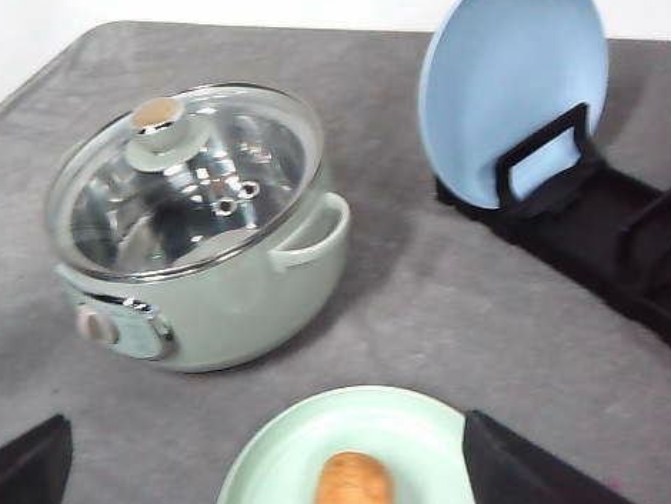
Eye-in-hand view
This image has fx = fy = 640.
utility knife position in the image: Not in the image
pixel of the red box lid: No red box lid visible
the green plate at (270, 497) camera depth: 461 mm
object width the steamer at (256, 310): 223 mm
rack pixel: (627, 254)
